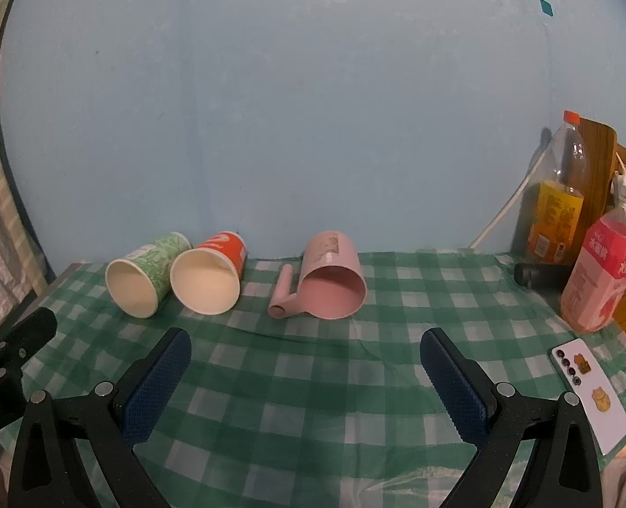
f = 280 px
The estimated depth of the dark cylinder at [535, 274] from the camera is 310 millimeters.
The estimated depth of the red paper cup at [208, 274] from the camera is 369 millimeters.
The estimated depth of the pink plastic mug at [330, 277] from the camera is 362 millimeters.
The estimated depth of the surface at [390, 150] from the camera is 345 millimeters.
